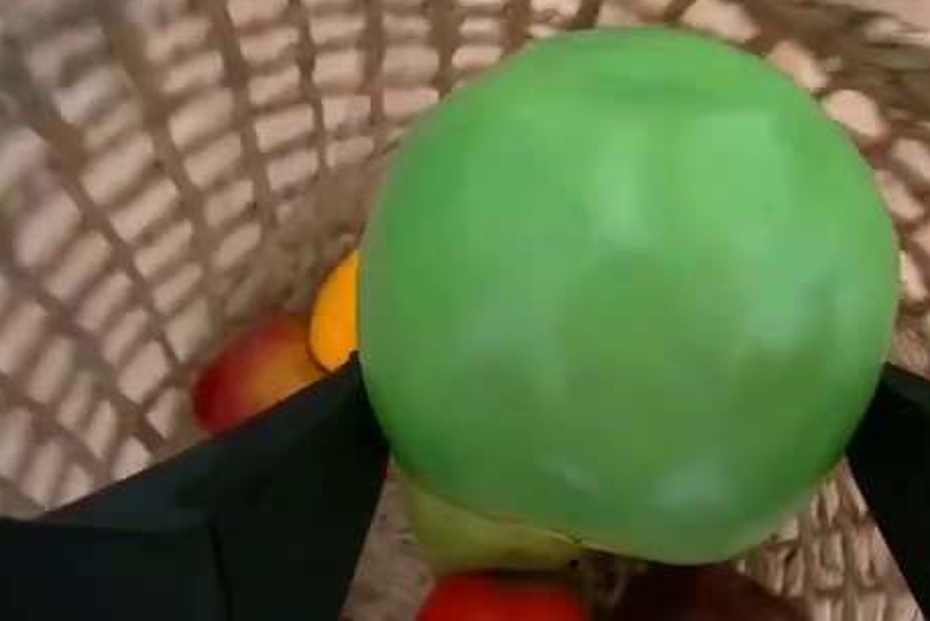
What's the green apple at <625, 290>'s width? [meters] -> about 0.072 m
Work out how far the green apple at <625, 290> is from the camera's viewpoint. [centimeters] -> about 7.3 cm
